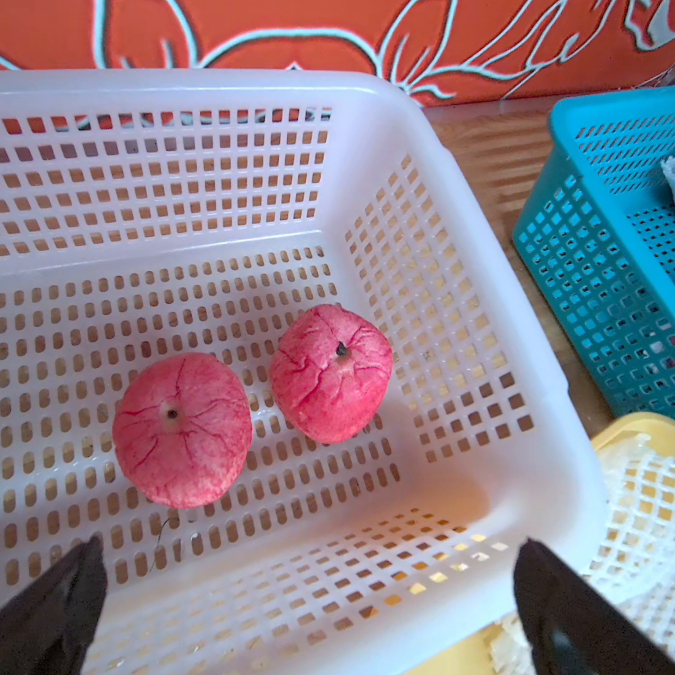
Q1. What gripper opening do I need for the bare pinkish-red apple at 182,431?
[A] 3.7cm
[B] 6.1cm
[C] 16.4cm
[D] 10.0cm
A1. [B]

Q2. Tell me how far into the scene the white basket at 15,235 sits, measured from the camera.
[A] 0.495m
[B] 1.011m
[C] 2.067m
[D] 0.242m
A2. [D]

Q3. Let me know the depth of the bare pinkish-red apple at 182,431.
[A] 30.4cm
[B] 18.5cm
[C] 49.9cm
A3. [B]

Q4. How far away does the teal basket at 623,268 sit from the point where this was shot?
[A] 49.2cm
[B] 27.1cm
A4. [B]

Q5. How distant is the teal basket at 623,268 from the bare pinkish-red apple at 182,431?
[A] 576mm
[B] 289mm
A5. [B]

